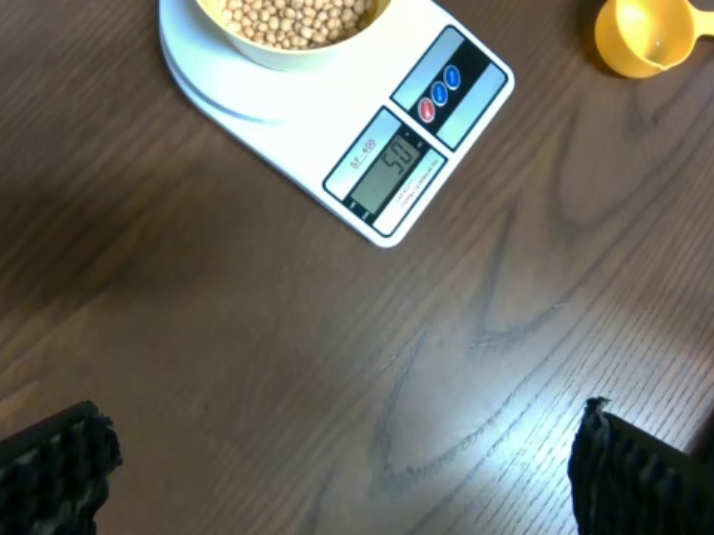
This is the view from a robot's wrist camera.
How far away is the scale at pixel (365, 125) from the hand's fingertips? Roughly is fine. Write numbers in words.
Two hundred forty-six millimetres
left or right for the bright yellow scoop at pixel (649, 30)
Right
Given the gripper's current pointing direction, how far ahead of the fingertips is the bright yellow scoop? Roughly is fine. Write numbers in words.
Three hundred seven millimetres
